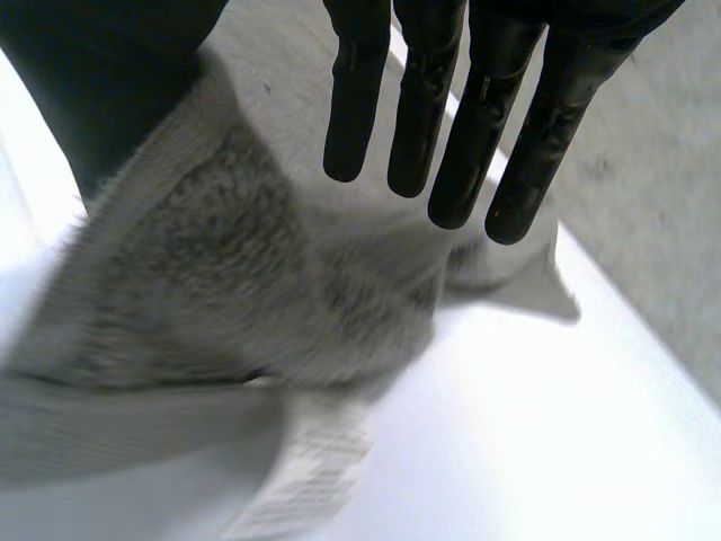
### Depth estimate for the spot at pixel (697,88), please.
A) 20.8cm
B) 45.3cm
B

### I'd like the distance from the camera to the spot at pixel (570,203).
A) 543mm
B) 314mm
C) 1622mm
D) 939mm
A

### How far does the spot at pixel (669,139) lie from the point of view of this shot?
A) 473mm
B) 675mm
A

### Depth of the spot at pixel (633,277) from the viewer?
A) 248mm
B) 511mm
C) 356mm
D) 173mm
B

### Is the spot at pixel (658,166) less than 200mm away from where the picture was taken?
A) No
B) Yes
A

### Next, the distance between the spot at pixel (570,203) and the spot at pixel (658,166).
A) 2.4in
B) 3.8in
B

